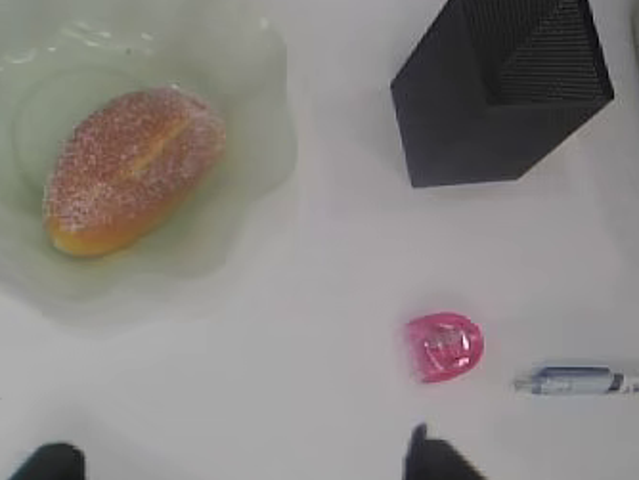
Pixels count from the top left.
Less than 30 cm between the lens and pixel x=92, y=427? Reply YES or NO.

NO.

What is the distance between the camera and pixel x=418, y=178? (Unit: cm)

About 56.8 cm.

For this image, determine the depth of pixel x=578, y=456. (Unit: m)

Somewhere near 0.547 m.

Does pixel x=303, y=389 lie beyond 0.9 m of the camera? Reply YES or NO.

NO.

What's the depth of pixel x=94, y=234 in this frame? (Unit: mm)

It's about 473 mm away.

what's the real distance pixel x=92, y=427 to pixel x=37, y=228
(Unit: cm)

It's about 11.1 cm.

